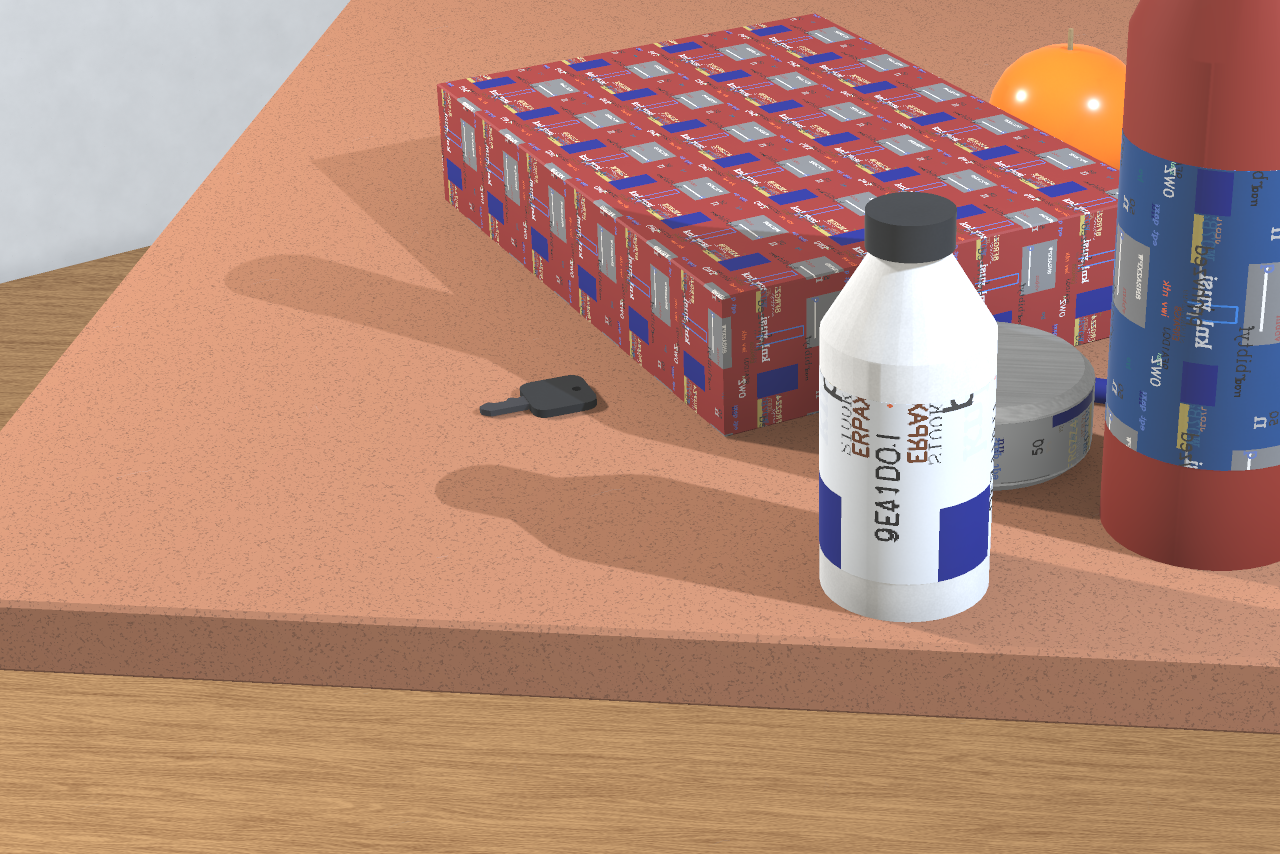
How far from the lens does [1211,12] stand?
2.550 feet

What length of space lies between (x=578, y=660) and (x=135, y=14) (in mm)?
2812

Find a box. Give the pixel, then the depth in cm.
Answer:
(763,199), 102.2 cm

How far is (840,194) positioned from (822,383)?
22.2 centimetres

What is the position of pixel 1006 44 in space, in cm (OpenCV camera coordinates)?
(20.8, -21.7, 138.2)

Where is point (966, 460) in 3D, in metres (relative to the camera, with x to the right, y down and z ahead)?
(0.109, 0.011, 0.812)

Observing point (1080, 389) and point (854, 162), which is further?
point (854, 162)

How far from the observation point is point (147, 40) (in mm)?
3507

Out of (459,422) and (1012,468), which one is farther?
(459,422)

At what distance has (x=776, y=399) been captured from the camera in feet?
3.17

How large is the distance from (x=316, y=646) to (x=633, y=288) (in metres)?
0.23

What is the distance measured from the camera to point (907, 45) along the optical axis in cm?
138.6

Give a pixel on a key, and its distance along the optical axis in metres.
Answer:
(547,398), 0.989 metres

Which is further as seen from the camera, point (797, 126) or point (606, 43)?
point (606, 43)

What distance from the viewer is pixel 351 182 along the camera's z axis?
122.3 centimetres

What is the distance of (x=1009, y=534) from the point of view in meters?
0.89

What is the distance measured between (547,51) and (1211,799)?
1.23 metres

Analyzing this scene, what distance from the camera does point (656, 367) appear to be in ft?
3.30

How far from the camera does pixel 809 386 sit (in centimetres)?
96.9
